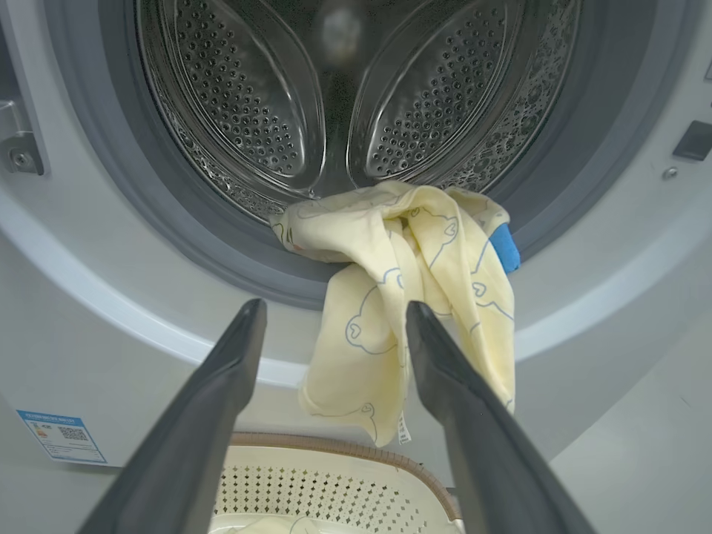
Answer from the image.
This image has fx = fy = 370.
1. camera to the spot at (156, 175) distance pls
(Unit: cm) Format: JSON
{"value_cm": 21.0}
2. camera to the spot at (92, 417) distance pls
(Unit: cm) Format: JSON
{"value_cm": 32.3}
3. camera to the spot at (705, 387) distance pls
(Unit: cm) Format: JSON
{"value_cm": 75.9}
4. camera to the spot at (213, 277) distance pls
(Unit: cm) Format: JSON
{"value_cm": 26.0}
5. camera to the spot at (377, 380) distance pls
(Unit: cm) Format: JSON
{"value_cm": 26.4}
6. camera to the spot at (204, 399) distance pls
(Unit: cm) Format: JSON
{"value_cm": 7.3}
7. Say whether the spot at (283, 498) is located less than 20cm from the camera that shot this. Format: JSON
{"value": false}
